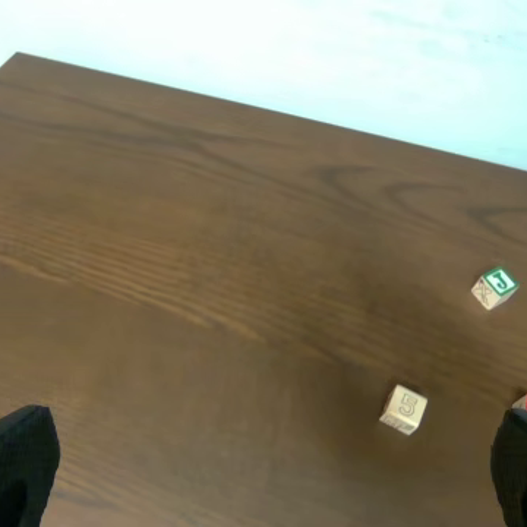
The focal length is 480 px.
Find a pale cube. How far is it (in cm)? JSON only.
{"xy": [496, 286], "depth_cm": 50.2}
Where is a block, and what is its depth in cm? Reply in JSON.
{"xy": [406, 404], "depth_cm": 42.7}
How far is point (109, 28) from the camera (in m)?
0.685
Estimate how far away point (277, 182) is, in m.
0.610
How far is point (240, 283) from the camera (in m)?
0.524
